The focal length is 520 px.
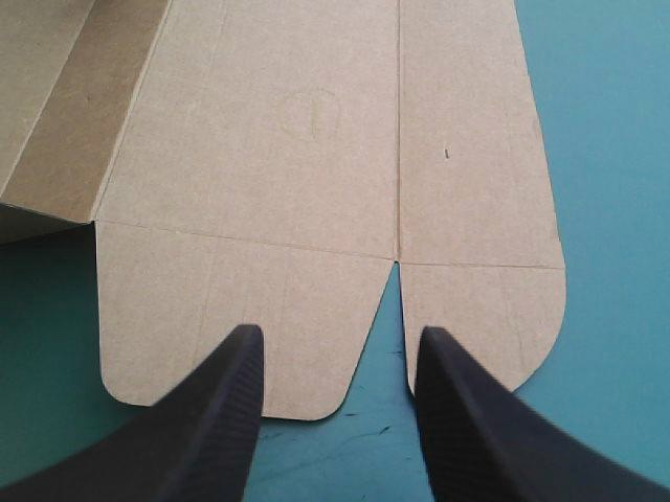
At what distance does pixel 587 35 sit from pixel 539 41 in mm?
41

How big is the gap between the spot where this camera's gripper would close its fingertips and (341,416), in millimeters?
169

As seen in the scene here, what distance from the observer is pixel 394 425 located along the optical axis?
0.273 m

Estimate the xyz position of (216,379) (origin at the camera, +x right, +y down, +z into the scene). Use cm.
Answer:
(-2.1, 2.7, 9.1)

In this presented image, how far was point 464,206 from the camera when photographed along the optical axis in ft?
1.120

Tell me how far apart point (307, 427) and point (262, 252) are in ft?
0.342

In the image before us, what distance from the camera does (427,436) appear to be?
0.109 meters

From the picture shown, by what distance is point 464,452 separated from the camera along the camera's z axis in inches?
3.33

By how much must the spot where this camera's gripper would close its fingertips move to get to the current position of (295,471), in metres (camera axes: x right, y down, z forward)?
(-0.021, 0.091, 0.140)

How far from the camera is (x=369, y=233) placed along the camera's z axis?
1.085 ft

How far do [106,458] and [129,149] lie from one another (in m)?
0.304

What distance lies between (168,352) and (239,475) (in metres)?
0.195

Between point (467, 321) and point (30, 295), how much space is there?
0.263 metres

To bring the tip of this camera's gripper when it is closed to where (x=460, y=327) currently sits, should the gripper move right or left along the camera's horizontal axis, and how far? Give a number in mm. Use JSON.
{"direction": "right", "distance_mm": 71}

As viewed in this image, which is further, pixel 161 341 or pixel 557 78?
pixel 557 78

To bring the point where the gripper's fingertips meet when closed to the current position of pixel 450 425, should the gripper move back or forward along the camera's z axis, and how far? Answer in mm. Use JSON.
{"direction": "back", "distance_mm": 29}

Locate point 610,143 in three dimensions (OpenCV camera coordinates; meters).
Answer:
(0.194, -0.058, 0.366)

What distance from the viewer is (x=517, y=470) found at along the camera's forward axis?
6.7 cm

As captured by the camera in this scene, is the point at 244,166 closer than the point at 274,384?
No

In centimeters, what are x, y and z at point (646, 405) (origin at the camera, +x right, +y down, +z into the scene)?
(16.4, 9.4, 27.4)

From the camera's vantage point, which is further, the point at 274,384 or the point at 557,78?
the point at 557,78

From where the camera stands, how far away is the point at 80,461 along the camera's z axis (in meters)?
0.067

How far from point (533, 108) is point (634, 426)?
224 millimetres

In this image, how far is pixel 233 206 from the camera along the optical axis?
1.086 feet

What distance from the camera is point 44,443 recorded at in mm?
273
